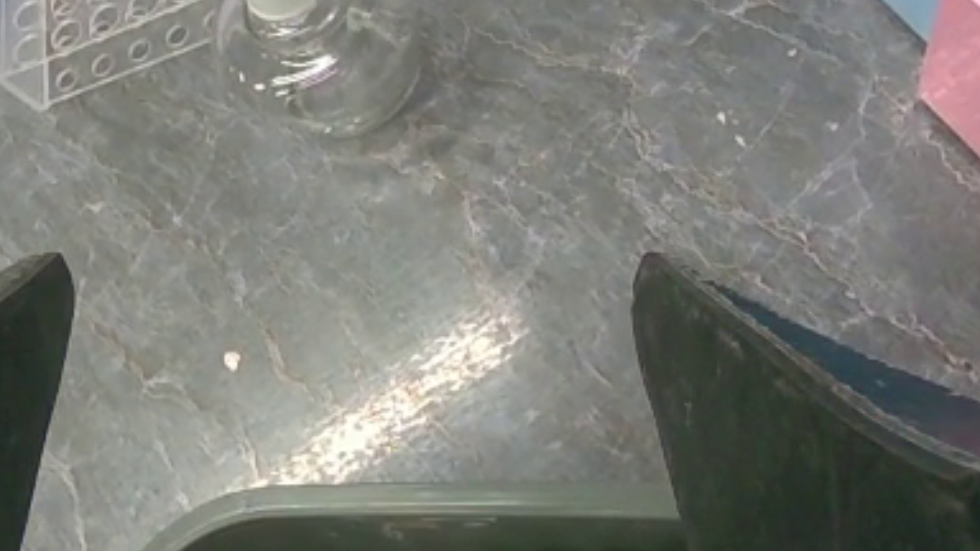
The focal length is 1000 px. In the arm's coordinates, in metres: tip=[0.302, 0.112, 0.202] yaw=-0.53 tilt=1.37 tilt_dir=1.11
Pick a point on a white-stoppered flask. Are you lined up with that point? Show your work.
White-stoppered flask: at (304, 16)
Spot straight below the gripper: (557, 488)
Offset right in the image ≈ -0.063 m
Offset up in the image ≈ 0.152 m
Image right, in the arm's axes = (cos(yaw), sin(yaw)) = (cos(-0.53), sin(-0.53)) = (0.863, -0.506)
Image up, in the arm's axes = (-sin(yaw), cos(yaw)) = (0.506, 0.863)
Move = offset right × image right + offset up × image up = -0.063 × (0.863, -0.506) + 0.152 × (0.506, 0.863) = (0.023, 0.163) m
Goal = tip + move = (0.302, 0.112) + (0.023, 0.163) = (0.325, 0.275) m
Distance to move = √(0.023² + 0.163²) = 0.165 m
Lined up (within 0.02 m)? 0.165 ≥ 0.02, so no
